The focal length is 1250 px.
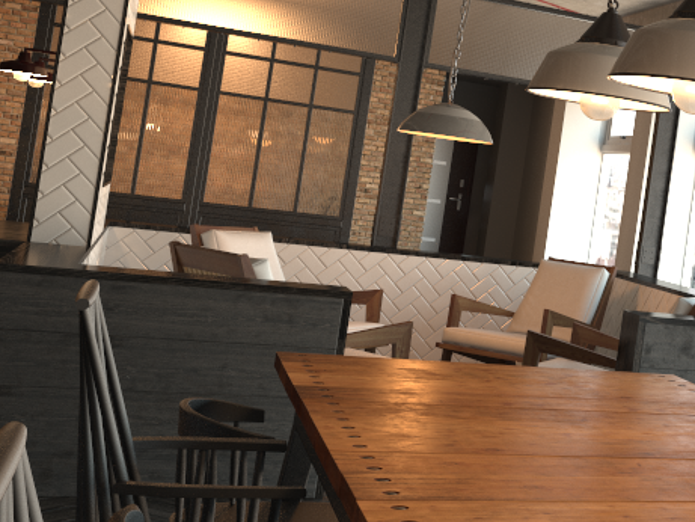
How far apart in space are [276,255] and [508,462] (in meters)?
5.76

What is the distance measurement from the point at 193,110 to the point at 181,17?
1.21 metres

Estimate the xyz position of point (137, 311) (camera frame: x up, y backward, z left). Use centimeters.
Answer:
(-18, -541, 70)

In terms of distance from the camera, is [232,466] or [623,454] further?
[232,466]

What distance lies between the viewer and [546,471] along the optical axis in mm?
2449

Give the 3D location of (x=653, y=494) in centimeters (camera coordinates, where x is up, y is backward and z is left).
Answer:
(-43, -229, -52)

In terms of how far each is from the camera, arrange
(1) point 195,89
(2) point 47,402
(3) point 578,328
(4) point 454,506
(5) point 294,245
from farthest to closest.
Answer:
(1) point 195,89, (5) point 294,245, (3) point 578,328, (2) point 47,402, (4) point 454,506

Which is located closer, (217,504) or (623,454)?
(623,454)

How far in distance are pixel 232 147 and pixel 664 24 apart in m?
8.31

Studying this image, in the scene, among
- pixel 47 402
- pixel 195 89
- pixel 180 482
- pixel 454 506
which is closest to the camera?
pixel 454 506

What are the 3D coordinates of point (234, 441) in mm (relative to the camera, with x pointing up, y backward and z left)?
(-373, -2981, 209)

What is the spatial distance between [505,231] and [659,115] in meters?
6.54

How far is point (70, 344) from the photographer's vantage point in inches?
212

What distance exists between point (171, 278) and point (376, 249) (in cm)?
365

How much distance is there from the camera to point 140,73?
34.5 feet

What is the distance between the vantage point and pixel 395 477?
7.69 ft

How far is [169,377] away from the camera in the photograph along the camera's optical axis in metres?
5.44

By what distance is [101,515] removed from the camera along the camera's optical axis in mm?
2609

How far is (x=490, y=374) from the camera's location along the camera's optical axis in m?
3.68

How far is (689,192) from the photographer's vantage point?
1082cm

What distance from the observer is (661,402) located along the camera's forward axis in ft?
11.1

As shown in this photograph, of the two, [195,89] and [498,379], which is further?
[195,89]

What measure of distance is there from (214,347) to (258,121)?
5361mm
